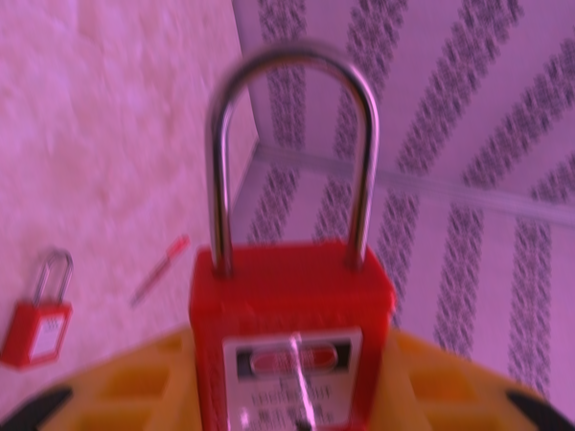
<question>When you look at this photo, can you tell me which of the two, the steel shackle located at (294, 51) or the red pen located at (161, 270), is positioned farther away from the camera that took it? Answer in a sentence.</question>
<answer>My answer is the red pen.</answer>
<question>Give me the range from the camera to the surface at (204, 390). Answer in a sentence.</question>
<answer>It's about 7.4 centimeters away.</answer>
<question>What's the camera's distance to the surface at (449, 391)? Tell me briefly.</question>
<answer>7.0 centimeters.</answer>
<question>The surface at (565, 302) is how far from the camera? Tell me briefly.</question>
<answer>72.0 centimeters or so.</answer>
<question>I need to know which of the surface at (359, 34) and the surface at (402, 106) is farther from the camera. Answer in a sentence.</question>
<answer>That's the surface at (402, 106).</answer>
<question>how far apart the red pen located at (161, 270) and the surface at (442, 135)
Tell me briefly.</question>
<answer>Around 53.1 centimeters.</answer>
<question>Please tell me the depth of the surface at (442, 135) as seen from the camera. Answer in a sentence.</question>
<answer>I'd estimate 68.2 centimeters.</answer>
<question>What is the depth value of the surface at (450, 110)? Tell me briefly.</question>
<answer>62.2 centimeters, roughly.</answer>
